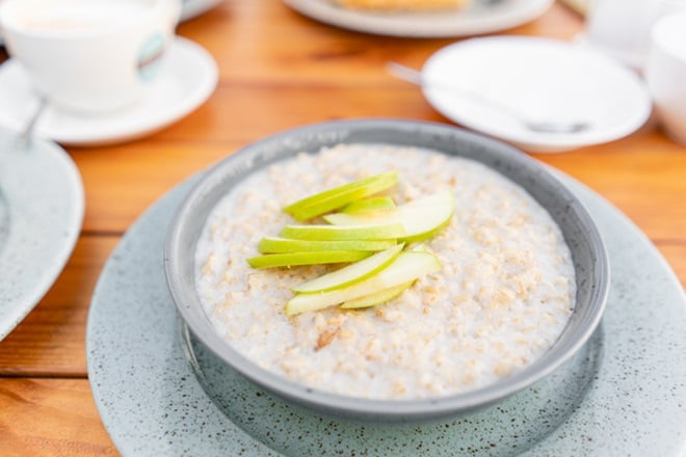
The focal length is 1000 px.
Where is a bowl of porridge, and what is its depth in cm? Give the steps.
Location: (399, 313)
Edge pixels: (165, 257), (608, 281)
Span in pixels = √((608 − 165)² + (281 − 257)²) = 444 px
Real span ≈ 17.6 cm
Depth = focal length × real span / span in pixels = 1000 × 17.6 / 444 = 39.6 cm
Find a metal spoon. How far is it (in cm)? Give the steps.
Location: (494, 104)
Edge pixels: (386, 66), (587, 129)
Span in pixels = √((587 − 386)² + (129 − 66)²) = 211 px
Real span ≈ 13.2 cm
Depth = focal length × real span / span in pixels = 1000 × 13.2 / 211 = 62.6 cm
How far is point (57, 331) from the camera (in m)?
0.42
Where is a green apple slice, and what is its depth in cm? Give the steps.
Location: (370, 284)
Edge pixels: (286, 312), (438, 259)
Span in pixels = √((438 − 286)² + (312 − 259)²) = 161 px
Real span ≈ 6.2 cm
Depth = focal length × real span / span in pixels = 1000 × 6.2 / 161 = 38.5 cm
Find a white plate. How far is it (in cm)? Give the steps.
Location: (536, 90)
Edge pixels: (422, 74), (651, 105)
Span in pixels = √((651 − 422)² + (105 − 74)²) = 231 px
Real span ≈ 13.8 cm
Depth = focal length × real span / span in pixels = 1000 × 13.8 / 231 = 59.7 cm
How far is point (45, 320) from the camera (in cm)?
42.8
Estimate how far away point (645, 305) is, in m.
0.42
